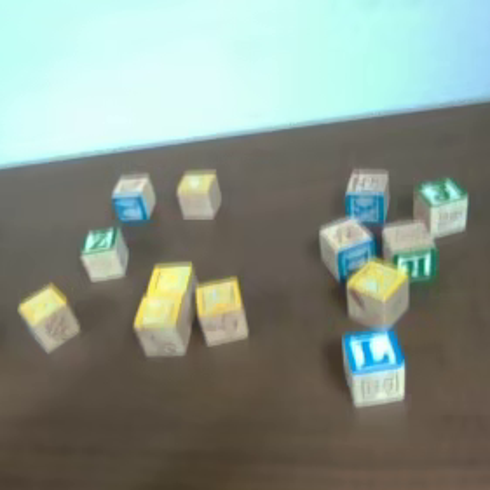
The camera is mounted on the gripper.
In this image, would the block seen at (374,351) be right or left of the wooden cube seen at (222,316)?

right

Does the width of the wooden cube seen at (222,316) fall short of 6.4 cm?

yes

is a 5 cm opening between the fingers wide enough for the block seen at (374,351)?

yes

